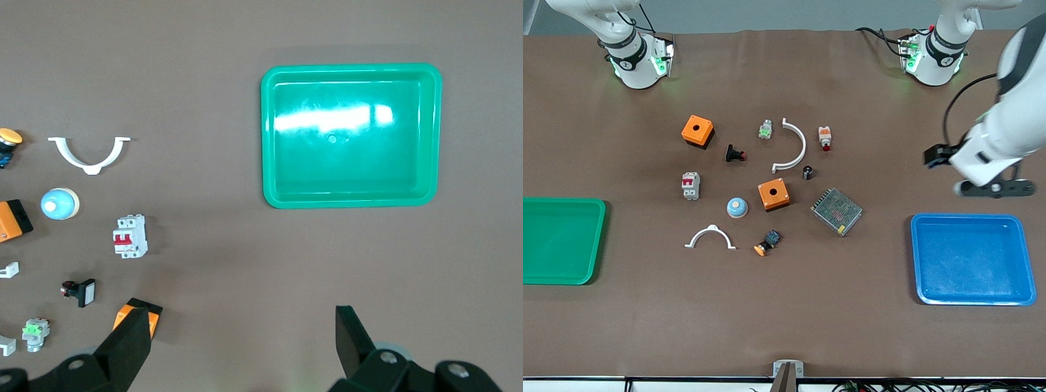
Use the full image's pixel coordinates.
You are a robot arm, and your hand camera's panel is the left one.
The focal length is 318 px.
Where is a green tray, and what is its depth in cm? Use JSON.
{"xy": [351, 200], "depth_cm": 61.0}
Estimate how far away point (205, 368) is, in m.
0.686
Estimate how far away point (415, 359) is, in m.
0.677
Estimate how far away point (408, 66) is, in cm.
57.2
